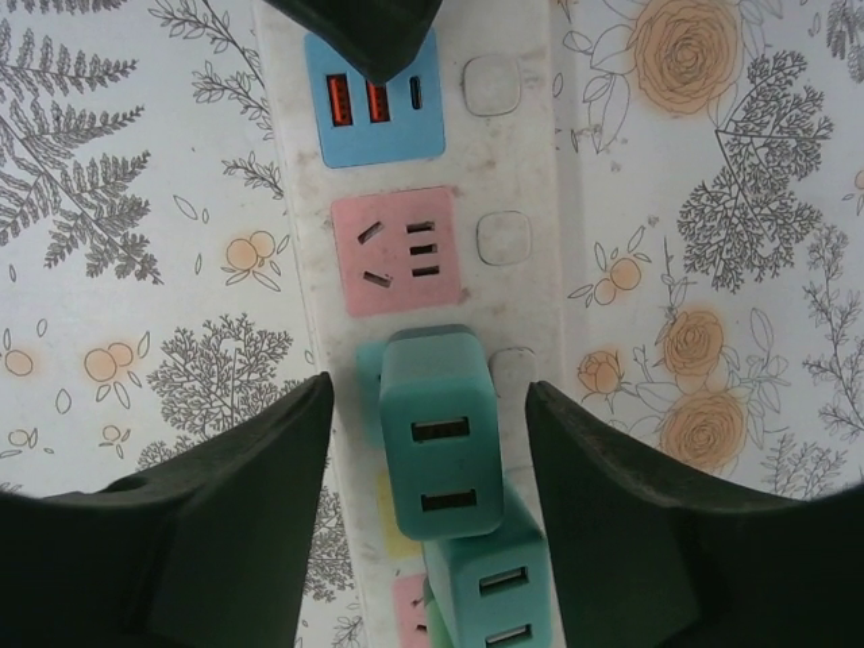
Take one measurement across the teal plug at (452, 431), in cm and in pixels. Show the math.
Actual size ≈ 2.5 cm
Endpoints: (383, 438), (497, 427)
Apparent size = √((497 − 383)² + (438 − 427)²) = 115 px
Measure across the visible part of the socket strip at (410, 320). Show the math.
Actual size ≈ 7.6 cm
Endpoints: (310, 326), (562, 312)
Apparent size = √((562 − 310)² + (326 − 312)²) = 252 px
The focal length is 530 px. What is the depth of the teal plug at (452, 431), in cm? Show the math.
Distance from the camera = focal length × actual size / apparent size = 530 × 2.5 / 115 = 11.5 cm
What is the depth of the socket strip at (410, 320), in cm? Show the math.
Distance from the camera = focal length × actual size / apparent size = 530 × 7.6 / 252 = 16.0 cm
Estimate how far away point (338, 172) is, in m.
0.143
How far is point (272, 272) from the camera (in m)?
0.176
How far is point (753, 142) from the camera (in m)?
0.193
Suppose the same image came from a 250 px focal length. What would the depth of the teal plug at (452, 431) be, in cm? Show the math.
Distance from the camera = focal length × actual size / apparent size = 250 × 2.5 / 115 = 5.4 cm
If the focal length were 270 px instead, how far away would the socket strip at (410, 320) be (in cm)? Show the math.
Distance from the camera = focal length × actual size / apparent size = 270 × 7.6 / 252 = 8.1 cm
